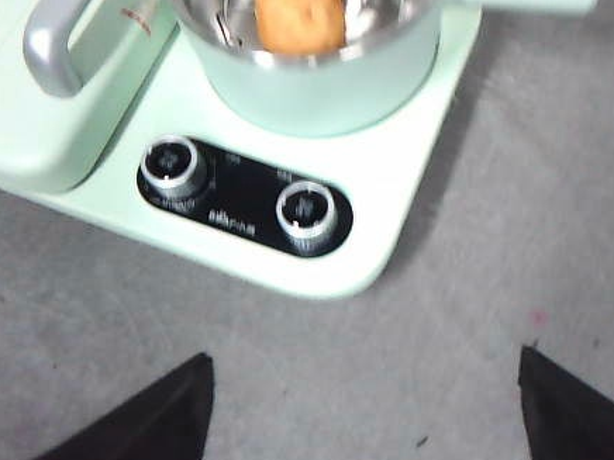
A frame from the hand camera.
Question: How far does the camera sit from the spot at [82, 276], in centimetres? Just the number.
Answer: 43.9

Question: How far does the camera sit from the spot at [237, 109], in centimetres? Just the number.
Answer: 39.3

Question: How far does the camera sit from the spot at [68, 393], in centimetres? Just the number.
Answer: 41.3

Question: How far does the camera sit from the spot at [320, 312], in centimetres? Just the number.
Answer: 41.1

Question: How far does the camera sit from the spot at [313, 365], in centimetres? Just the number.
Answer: 40.0

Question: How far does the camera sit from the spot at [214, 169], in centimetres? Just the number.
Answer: 38.9

